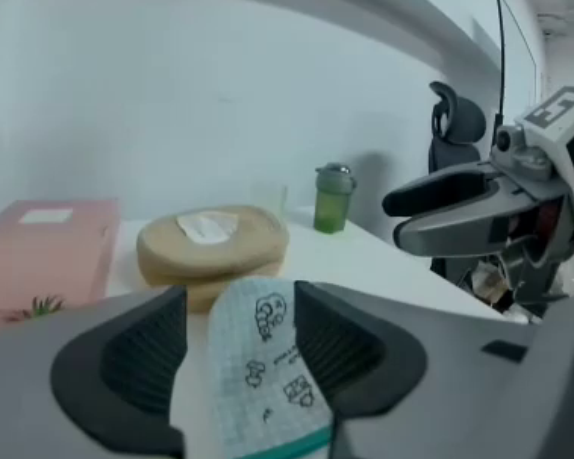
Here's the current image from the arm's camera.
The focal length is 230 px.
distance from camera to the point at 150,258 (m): 0.240
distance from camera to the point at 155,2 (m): 0.299
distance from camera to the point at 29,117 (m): 0.277
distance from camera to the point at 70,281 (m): 0.188
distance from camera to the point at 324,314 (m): 0.096
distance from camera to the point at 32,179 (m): 0.340
